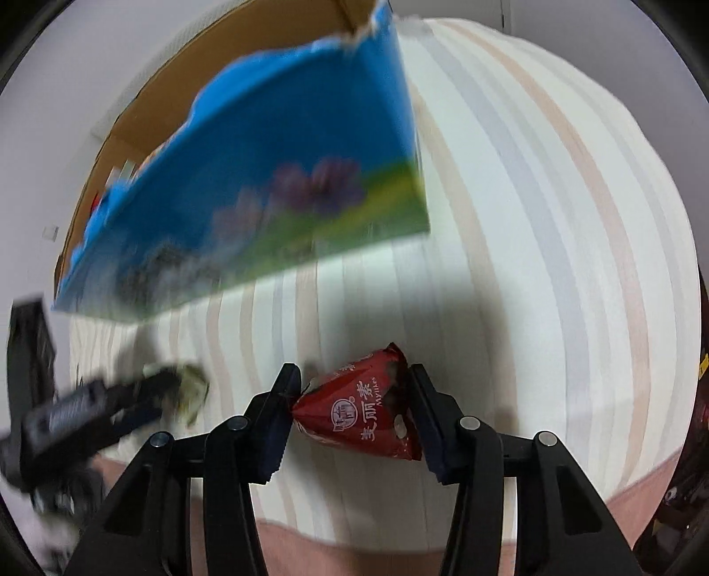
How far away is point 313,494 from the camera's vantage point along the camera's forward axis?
134 millimetres

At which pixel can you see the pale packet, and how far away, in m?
[195,390], 0.169 m

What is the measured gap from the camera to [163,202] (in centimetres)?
7.8

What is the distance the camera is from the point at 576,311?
0.10 metres

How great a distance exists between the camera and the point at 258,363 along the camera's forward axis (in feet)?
0.51

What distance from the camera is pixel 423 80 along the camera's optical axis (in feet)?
0.49

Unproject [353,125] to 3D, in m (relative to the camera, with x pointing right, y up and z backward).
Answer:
(0.000, 0.050, -0.067)

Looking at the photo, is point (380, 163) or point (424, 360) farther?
point (424, 360)

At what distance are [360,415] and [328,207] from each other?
0.08 meters

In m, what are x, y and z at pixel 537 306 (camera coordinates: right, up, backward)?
(0.085, -0.003, -0.105)

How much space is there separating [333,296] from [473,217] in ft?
0.27

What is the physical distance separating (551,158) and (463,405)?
0.14 metres

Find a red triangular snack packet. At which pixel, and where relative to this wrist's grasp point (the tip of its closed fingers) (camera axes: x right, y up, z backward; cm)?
(364, 412), offset (0.3, -0.5, 3.4)

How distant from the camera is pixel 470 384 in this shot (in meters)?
0.11

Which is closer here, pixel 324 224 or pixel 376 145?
pixel 376 145

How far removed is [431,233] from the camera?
130 mm

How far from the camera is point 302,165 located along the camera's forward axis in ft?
0.26

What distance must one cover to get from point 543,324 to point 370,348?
0.08 m

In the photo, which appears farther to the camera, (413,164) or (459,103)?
(459,103)

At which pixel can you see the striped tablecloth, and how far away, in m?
(532,222), 0.111 m
